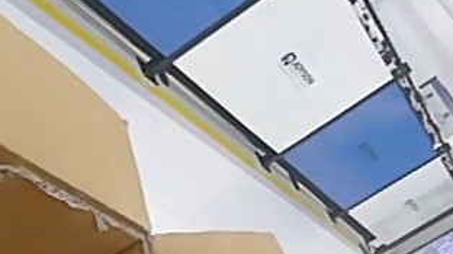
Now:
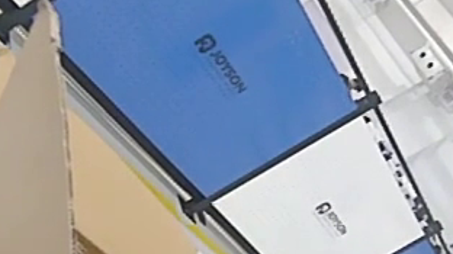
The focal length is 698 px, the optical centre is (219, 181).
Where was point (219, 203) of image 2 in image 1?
[181, 62]
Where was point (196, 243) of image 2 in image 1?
[152, 110]
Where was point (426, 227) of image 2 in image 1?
[394, 70]
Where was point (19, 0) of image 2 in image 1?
out of view
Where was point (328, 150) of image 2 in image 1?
out of view
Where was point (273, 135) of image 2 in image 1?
out of view
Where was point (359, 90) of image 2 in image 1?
out of view
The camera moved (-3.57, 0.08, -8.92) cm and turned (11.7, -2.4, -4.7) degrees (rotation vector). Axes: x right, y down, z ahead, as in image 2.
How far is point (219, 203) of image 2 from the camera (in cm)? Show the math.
Match in image 1: (181, 62)
Lens distortion: small
With the camera's turn undone = (181, 62) rotated by (-11.7, 2.4, 4.7) degrees = (215, 204)
Shift in x = 215 − 219 = -4 px, too small to triangulate
Estimated depth ≈ 386.0 cm
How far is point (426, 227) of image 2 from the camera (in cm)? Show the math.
Match in image 1: (394, 70)
Lens distortion: small
With the camera's turn undone = (394, 70) rotated by (-11.7, 2.4, 4.7) degrees = (426, 229)
Shift in y = 229 − 227 = 2 px, too small to triangulate
Estimated depth ≈ 442.3 cm
